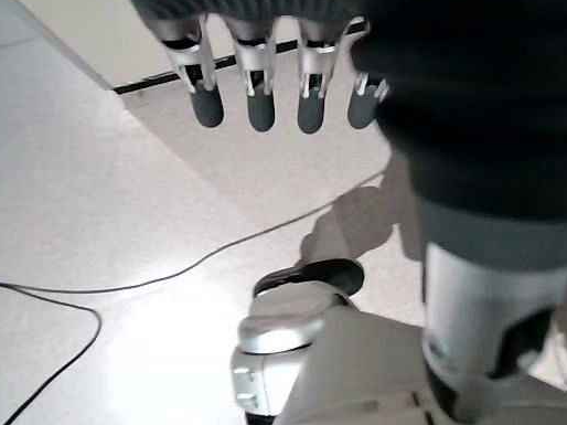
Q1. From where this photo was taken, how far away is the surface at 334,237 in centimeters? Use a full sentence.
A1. The camera sees the surface at 334,237 at a depth of 60.8 cm.

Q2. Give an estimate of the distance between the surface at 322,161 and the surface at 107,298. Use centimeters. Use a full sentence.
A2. Between the surface at 322,161 and the surface at 107,298, the distance is 45.3 cm.

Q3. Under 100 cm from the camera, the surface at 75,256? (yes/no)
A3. yes

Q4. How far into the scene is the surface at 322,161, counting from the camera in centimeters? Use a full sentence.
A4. The estimated depth of the surface at 322,161 from the camera is 62.7 cm.

